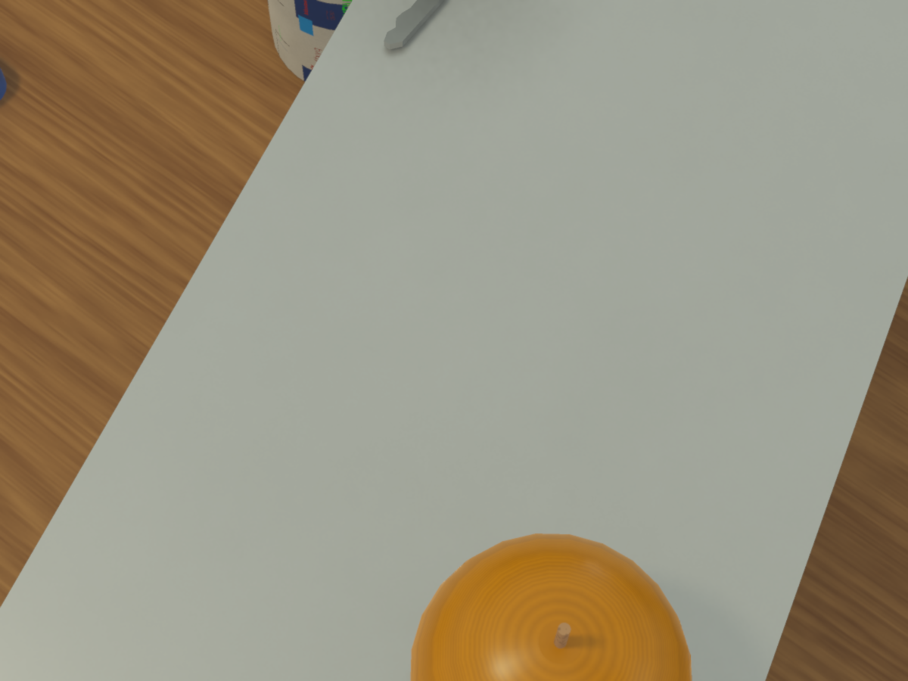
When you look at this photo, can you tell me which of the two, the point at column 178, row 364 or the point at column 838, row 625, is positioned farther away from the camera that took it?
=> The point at column 838, row 625.
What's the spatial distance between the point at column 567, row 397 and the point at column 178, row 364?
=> Around 10 centimetres.
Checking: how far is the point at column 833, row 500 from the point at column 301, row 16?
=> Around 29 centimetres.
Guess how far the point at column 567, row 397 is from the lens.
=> Around 39 centimetres.
